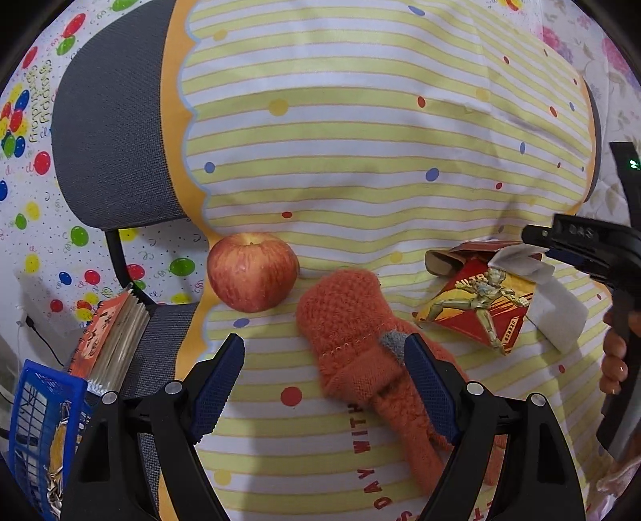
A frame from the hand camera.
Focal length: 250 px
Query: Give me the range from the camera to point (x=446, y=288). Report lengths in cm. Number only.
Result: 20.2
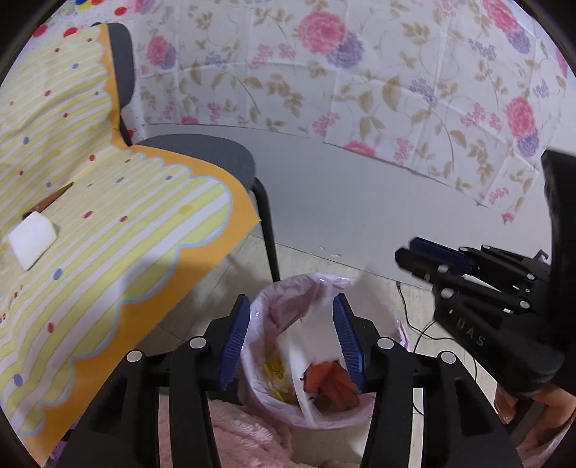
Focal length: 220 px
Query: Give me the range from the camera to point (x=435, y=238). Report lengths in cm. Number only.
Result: 54.7
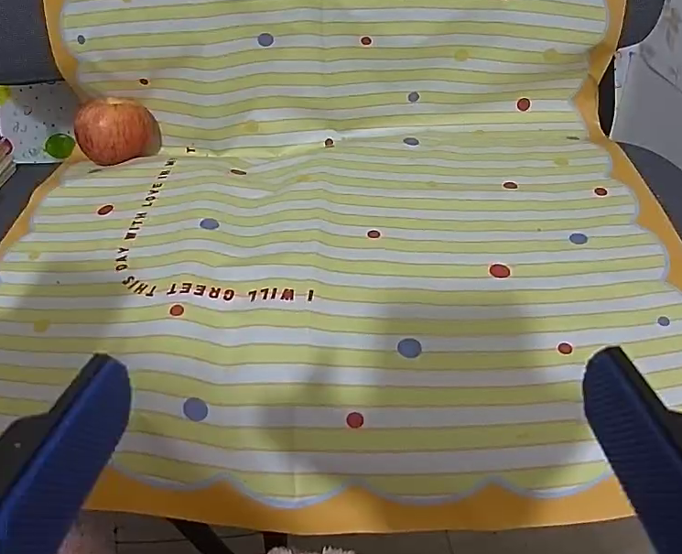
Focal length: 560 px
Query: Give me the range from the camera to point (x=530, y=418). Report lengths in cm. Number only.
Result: 30.6
